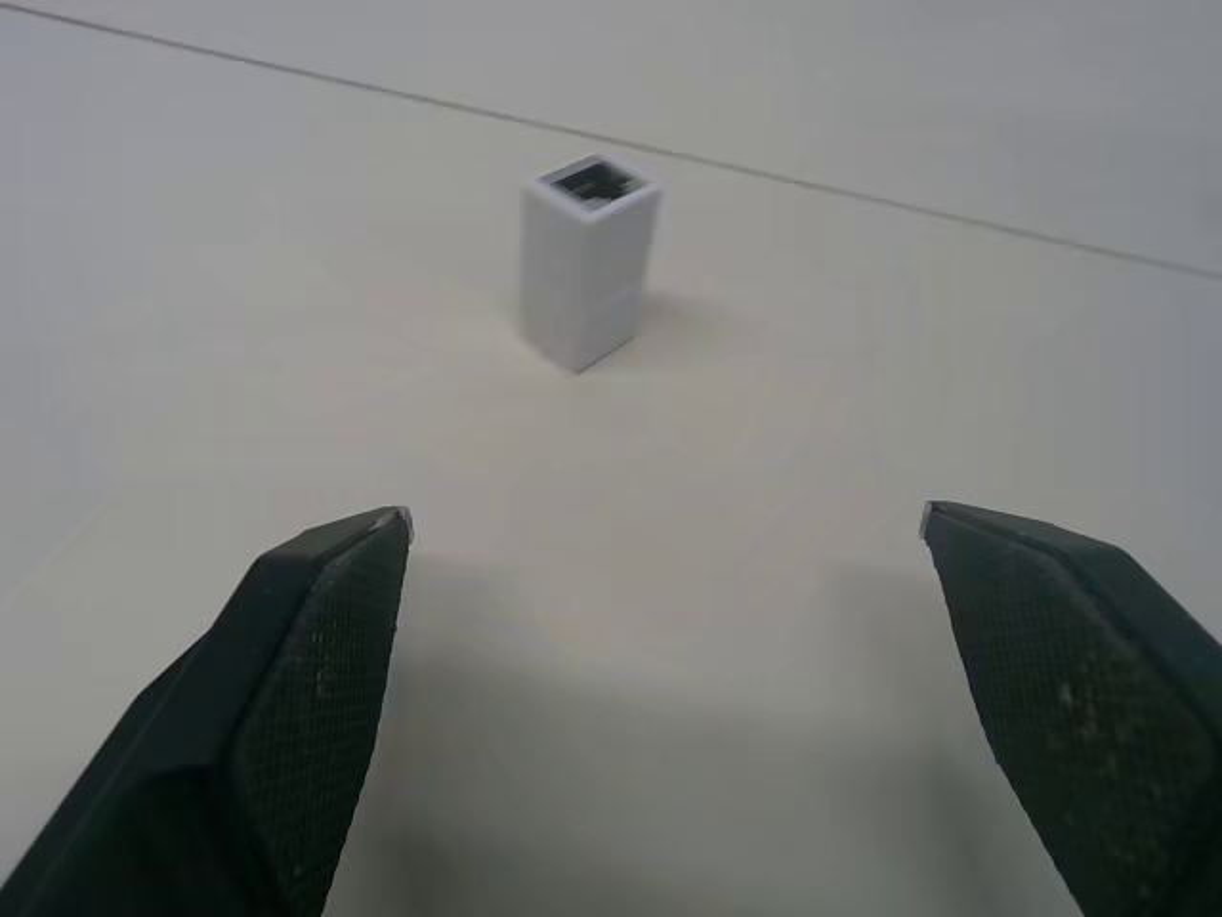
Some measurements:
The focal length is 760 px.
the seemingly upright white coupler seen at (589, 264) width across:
25 millimetres.
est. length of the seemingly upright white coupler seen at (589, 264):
43 millimetres.
